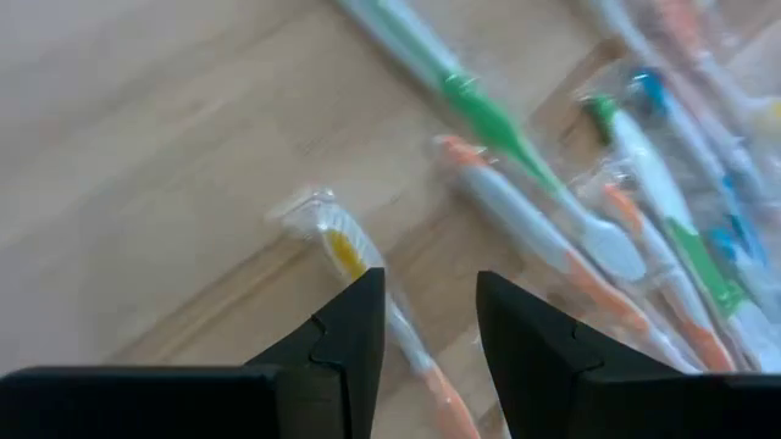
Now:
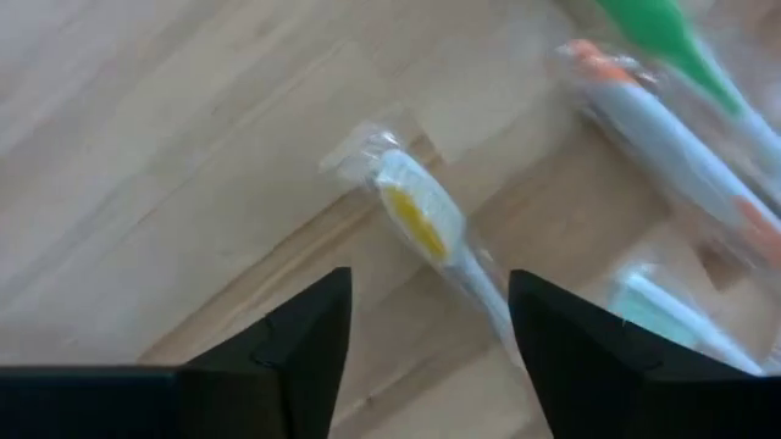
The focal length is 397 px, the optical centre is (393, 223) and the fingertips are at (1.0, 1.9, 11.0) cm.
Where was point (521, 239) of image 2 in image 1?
[419, 286]
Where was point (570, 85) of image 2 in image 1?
[443, 166]
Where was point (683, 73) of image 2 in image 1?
[519, 162]
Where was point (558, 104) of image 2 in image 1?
[434, 179]
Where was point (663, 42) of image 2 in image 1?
[502, 140]
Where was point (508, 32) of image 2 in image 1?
[396, 124]
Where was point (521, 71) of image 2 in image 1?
[404, 154]
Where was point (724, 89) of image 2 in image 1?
[546, 175]
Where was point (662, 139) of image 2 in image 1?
[512, 207]
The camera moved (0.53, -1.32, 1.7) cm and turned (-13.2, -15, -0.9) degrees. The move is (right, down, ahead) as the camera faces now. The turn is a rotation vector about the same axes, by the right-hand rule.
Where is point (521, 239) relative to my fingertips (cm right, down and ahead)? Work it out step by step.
Match in image 1: (419, 286)
Lens distortion: small
With the camera's turn undone = (419, 286) rotated by (13.2, 15, 0.9) degrees = (527, 196)
Parallax in y = 196 - 239 = -43 px
Pixels from centre = 196 - 223 = -27 px
Depth = (focal length * move down - pixels from centre * move ahead) / parallax = (397 * (-1.32) - (-27) * 1.7) / (-43) = (-524.04 - (-45.9)) / (-43) = -478.14 / (-43) = 11.1 cm
Right of the camera = (x - centre x) * depth / focal length = (521 - 393) * 11.1 / 397 = 3.6 cm
Down from the camera = (y - centre y) * depth / focal length = (239 - 223) * 11.1 / 397 = 0.4 cm
Offset = (right, down, depth) - fingertips = (3.6, 0.4, 11.1) - (1.0, 1.9, 11.0) = (2.6, -1.5, 0.1) cm
Is that point where the fingertips would close? maybe
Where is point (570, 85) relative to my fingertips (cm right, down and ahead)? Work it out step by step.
Match in image 1: (443, 166)
Lens distortion: small
With the camera's turn undone = (443, 166) rotated by (13.2, 15, 0.9) degrees = (564, 61)
Parallax in y = 61 - 85 = -24 px
Pixels from centre = 61 - 223 = -162 px
Depth = (focal length * move down - pixels from centre * move ahead) / parallax = (397 * (-1.32) - (-162) * 1.7) / (-24) = (-524.04 - (-275.4)) / (-24) = -248.64 / (-24) = 10.4 cm
Right of the camera = (x - centre x) * depth / focal length = (570 - 393) * 10.4 / 397 = 4.6 cm
Down from the camera = (y - centre y) * depth / focal length = (85 - 223) * 10.4 / 397 = -3.6 cm
Offset = (right, down, depth) - fingertips = (4.6, -3.6, 10.4) - (1.0, 1.9, 11.0) = (3.6, -5.5, -0.6) cm
Is that point where the fingertips would close? no
